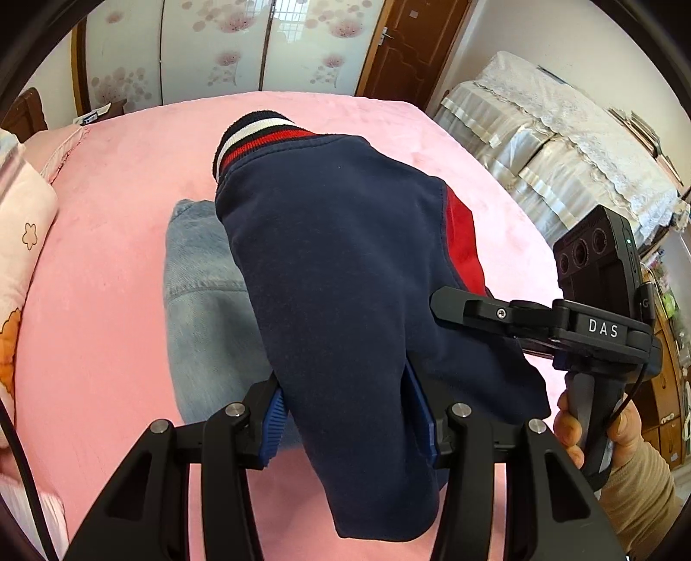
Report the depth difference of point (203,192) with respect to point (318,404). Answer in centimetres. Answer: 42.0 centimeters
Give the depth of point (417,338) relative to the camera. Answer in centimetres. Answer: 11.1 centimeters
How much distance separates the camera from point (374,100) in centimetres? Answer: 108.1 centimeters
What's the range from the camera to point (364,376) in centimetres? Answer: 8.6 centimeters
